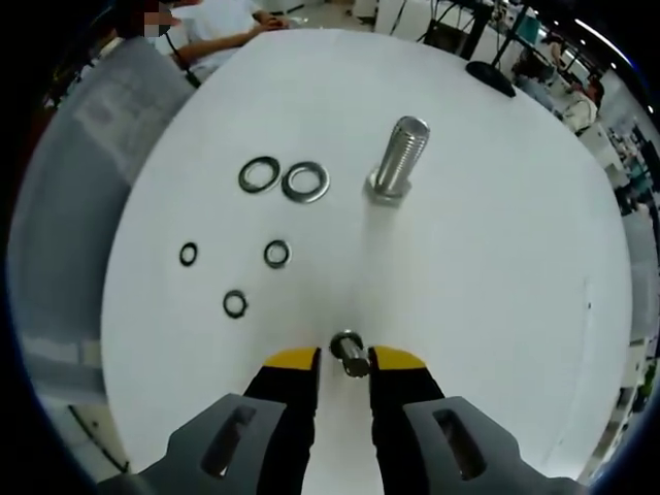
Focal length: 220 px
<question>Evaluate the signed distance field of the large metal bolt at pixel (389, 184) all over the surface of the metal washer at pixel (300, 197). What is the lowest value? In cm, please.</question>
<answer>3</answer>
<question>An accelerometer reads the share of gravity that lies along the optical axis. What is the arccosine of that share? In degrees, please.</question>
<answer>16</answer>
